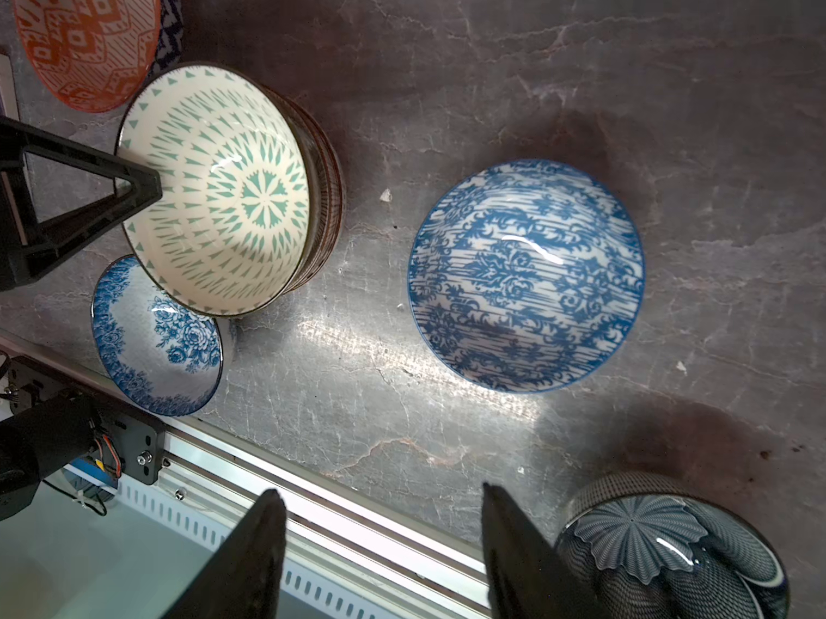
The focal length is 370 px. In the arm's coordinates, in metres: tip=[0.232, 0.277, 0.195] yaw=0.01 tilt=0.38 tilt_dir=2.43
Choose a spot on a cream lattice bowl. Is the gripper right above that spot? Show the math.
Cream lattice bowl: pixel (224, 196)
Spot straight below the gripper: (444, 345)
Error right in the image: about -0.142 m
Error up in the image: about 0.080 m
Image right, in the arm's axes = (cos(yaw), sin(yaw)) = (cos(0.01), sin(0.01)) = (1.000, 0.010)
Image up, in the arm's axes = (-sin(yaw), cos(yaw)) = (-0.010, 1.000)
Move = error right * image right + error up * image up = -0.142 * (1.000, 0.010) + 0.080 * (-0.010, 1.000) = (-0.143, 0.079) m
Goal = tip + move = (0.232, 0.277) + (-0.143, 0.079) = (0.089, 0.356) m
Distance to move = sqrt((-0.143)^2 + 0.079^2) = 0.163 m
Lined up (within 0.02 m)? 0.163 >= 0.02, so no
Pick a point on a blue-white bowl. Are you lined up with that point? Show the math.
Blue-white bowl: pixel (526, 271)
Spot straight below the gripper: (444, 345)
Error right in the image: about 0.045 m
Error up in the image: about 0.038 m
Image right, in the arm's axes = (cos(yaw), sin(yaw)) = (cos(0.01), sin(0.01)) = (1.000, 0.010)
Image up, in the arm's axes = (-sin(yaw), cos(yaw)) = (-0.010, 1.000)
Move = error right * image right + error up * image up = 0.045 * (1.000, 0.010) + 0.038 * (-0.010, 1.000) = (0.045, 0.038) m
Goal = tip + move = (0.232, 0.277) + (0.045, 0.038) = (0.277, 0.315) m
Distance to move = sqrt(0.045^2 + 0.038^2) = 0.059 m
Lined up (within 0.02 m)? 0.059 >= 0.02, so no
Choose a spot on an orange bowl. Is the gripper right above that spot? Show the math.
Orange bowl: pixel (82, 38)
Spot straight below the gripper: (444, 345)
Error right in the image: about -0.275 m
Error up in the image: about 0.189 m
Image right, in the arm's axes = (cos(yaw), sin(yaw)) = (cos(0.01), sin(0.01)) = (1.000, 0.010)
Image up, in the arm's axes = (-sin(yaw), cos(yaw)) = (-0.010, 1.000)
Move = error right * image right + error up * image up = -0.275 * (1.000, 0.010) + 0.189 * (-0.010, 1.000) = (-0.277, 0.186) m
Goal = tip + move = (0.232, 0.277) + (-0.277, 0.186) = (-0.045, 0.463) m
Distance to move = sqrt((-0.277)^2 + 0.186^2) = 0.334 m
Lined up (within 0.02 m)? 0.334 >= 0.02, so no
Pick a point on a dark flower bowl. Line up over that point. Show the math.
Dark flower bowl: pixel (654, 553)
Spot straight below the gripper: (444, 345)
Error right in the image: about 0.143 m
Error up in the image: about -0.139 m
Image right, in the arm's axes = (cos(yaw), sin(yaw)) = (cos(0.01), sin(0.01)) = (1.000, 0.010)
Image up, in the arm's axes = (-sin(yaw), cos(yaw)) = (-0.010, 1.000)
Move = error right * image right + error up * image up = 0.143 * (1.000, 0.010) + (-0.139) * (-0.010, 1.000) = (0.144, -0.138) m
Goal = tip + move = (0.232, 0.277) + (0.144, -0.138) = (0.376, 0.139) m
Distance to move = sqrt(0.144^2 + (-0.138)^2) = 0.199 m
Lined up before the move (within 0.02 m)? 0.199 >= 0.02, so no
